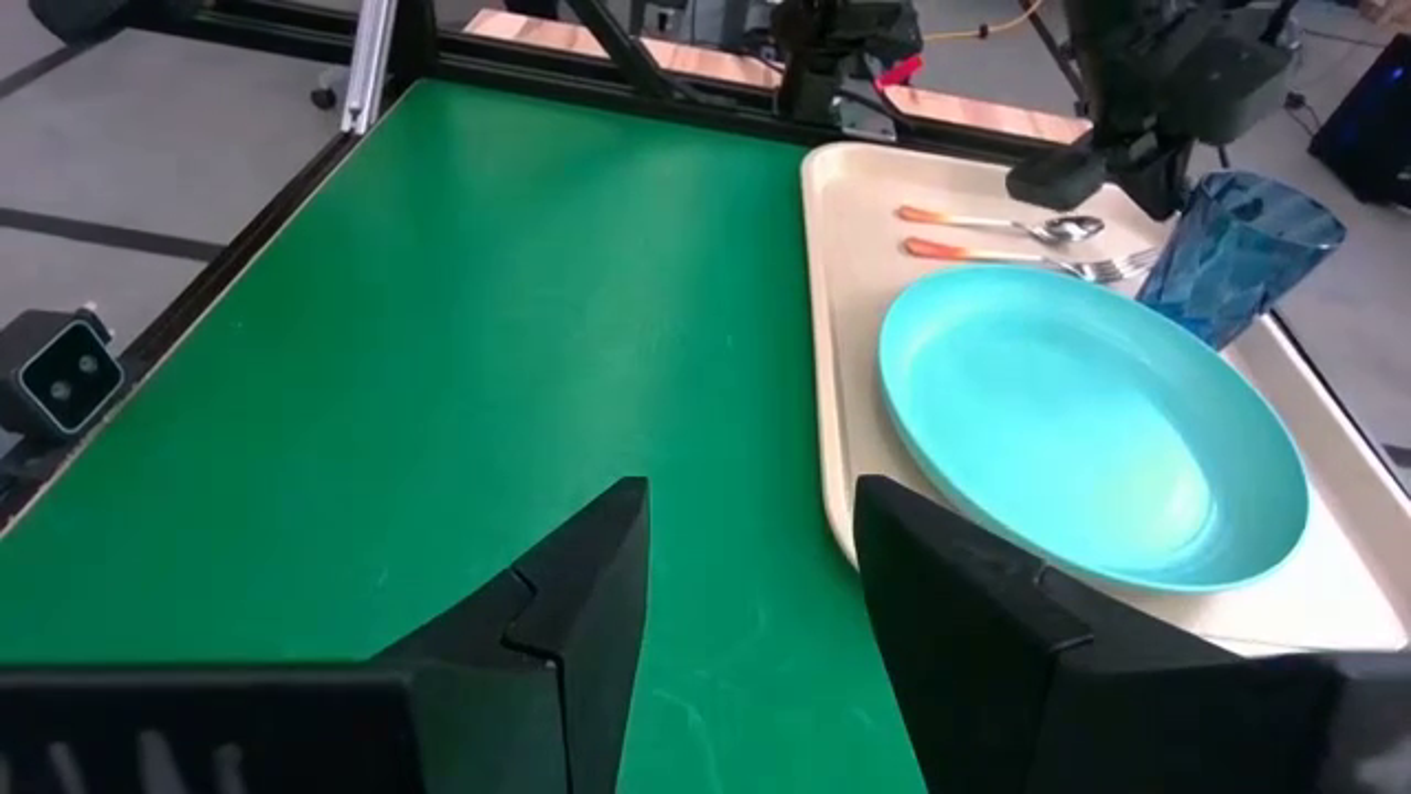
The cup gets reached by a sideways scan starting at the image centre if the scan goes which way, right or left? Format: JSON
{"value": "right"}

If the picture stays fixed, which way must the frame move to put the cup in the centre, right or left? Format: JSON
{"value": "right"}

